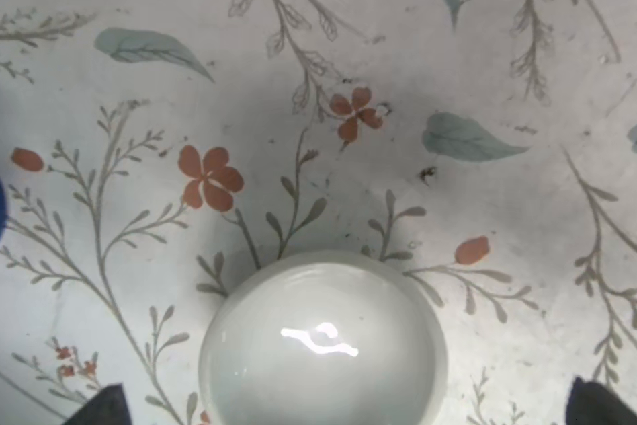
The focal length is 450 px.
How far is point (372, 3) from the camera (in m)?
0.126
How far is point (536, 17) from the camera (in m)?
0.129
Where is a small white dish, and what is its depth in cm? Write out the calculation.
Position in the image: (324, 348)
Edge pixels: (199, 370), (446, 370)
Apparent size = 446 − 199 = 247 px
True size ≈ 6.6 cm
Distance from the camera = focal length × true size / apparent size = 450 × 6.6 / 247 = 12.0 cm
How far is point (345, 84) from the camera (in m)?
0.130
